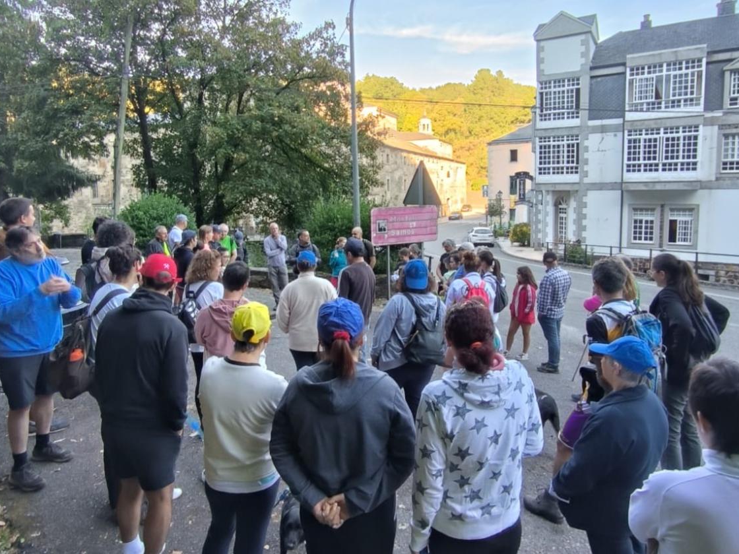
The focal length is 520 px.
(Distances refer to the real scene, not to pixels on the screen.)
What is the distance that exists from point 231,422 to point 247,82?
21090 millimetres

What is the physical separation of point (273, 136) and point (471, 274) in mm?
17800

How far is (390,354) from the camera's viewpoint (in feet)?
13.8

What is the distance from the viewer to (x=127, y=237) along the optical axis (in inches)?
170

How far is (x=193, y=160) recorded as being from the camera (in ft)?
76.5

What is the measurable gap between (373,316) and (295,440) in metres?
8.77

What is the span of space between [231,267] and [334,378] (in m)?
2.07

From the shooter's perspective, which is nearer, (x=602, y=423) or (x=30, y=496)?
(x=602, y=423)

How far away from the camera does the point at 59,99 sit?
20.3 metres

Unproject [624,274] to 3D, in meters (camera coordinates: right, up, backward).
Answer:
(1.99, 0.02, -4.06)

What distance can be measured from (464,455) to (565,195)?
35188 millimetres

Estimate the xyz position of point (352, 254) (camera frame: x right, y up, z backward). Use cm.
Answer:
(-19, 26, -591)

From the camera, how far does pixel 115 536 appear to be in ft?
11.4

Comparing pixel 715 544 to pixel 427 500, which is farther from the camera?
pixel 427 500

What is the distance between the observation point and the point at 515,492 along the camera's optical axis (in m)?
2.40

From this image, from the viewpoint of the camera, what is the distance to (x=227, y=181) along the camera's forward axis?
22476 millimetres

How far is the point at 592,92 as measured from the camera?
106ft

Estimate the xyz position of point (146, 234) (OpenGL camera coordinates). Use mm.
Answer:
(-6466, 1231, -15029)

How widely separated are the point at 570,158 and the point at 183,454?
33.4 meters

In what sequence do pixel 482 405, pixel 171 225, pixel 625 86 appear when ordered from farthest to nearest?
pixel 625 86, pixel 171 225, pixel 482 405

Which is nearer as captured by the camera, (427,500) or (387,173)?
(427,500)

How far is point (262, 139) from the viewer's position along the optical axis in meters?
21.9

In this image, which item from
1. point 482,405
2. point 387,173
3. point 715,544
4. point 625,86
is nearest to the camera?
point 715,544
